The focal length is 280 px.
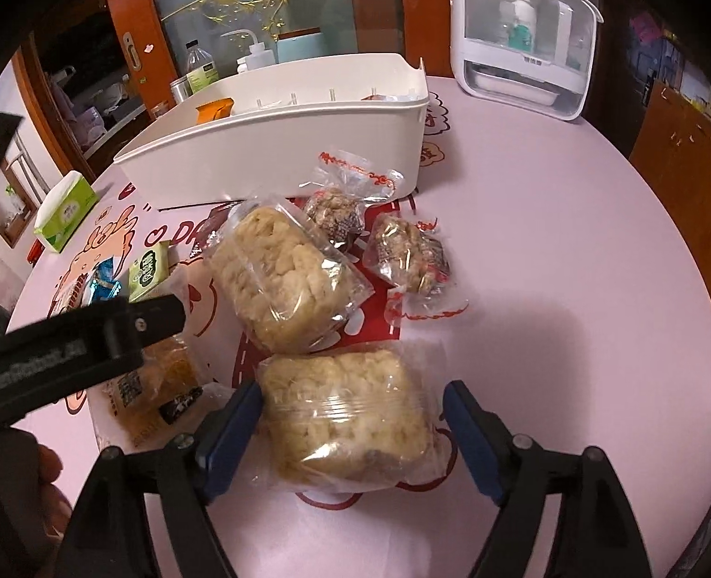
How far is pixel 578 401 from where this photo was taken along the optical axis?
0.12 m

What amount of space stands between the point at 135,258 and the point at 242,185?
0.451 feet

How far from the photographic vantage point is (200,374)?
11.4 centimetres

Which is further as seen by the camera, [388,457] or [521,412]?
[521,412]

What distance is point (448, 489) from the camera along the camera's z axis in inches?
4.12

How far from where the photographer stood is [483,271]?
0.567 ft

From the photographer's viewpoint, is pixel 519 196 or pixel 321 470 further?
pixel 519 196

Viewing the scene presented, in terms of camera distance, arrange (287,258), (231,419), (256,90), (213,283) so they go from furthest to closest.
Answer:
(256,90), (213,283), (287,258), (231,419)

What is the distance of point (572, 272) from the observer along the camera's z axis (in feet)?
0.55

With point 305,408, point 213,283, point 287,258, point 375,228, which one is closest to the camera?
point 305,408

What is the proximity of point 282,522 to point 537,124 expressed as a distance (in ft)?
1.80

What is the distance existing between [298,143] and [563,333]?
8.54 inches

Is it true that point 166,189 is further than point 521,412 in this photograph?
Yes

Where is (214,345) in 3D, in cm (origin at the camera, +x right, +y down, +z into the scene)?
(-8.9, 3.5, 15.9)

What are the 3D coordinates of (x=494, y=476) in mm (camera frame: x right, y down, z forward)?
(39, 51, 58)

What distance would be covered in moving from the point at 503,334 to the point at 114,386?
0.22 meters

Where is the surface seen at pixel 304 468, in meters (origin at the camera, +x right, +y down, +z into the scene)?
(-0.020, 0.070, 0.093)

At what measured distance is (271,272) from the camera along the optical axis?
139 mm

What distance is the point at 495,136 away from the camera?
288 millimetres

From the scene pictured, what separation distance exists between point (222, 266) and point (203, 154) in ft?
0.36

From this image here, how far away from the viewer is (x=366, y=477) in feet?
0.31

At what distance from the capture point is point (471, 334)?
150 millimetres

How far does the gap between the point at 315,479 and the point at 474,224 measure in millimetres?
195
